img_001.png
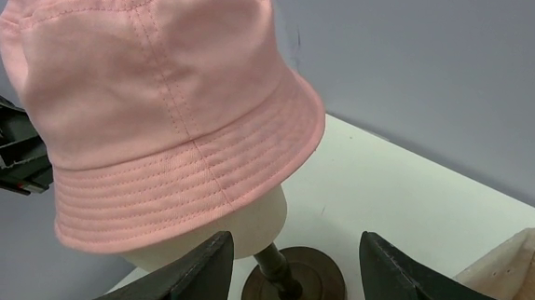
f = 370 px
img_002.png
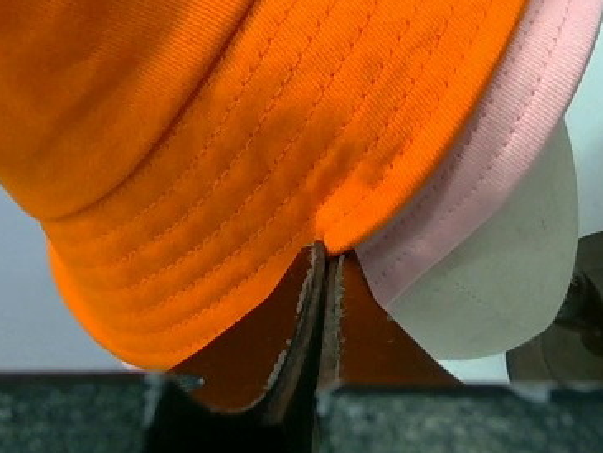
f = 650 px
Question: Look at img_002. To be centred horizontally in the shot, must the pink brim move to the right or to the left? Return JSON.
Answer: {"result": "left"}

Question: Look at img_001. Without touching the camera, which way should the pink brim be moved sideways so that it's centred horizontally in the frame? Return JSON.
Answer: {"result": "right"}

